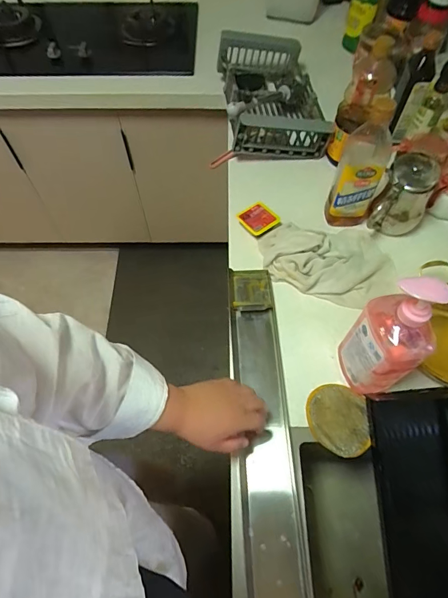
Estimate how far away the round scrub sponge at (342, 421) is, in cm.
59.9
